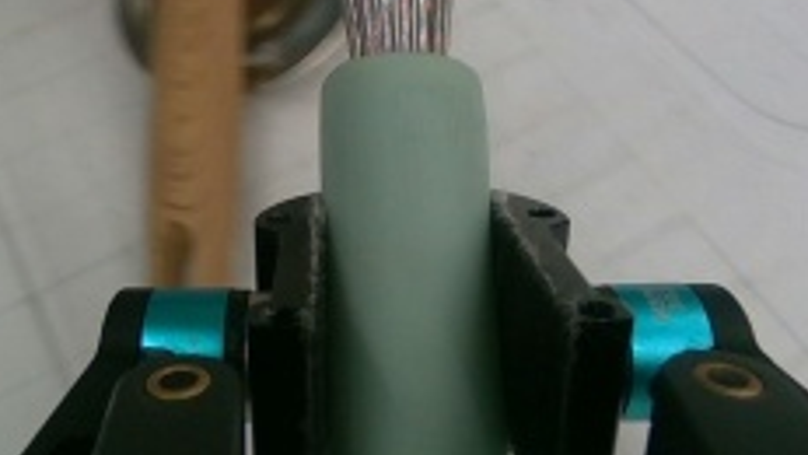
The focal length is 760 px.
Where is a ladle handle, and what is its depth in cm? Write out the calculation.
Position in the image: (197, 43)
Endpoints: (159, 85), (243, 85)
Size in the image = 243 - 159 = 84 px
True size ≈ 1.9 cm
Depth = focal length · true size / size in the image = 760 · 1.9 / 84 = 17.2 cm
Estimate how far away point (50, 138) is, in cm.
19.4
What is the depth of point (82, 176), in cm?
18.9
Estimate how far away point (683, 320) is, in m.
0.073
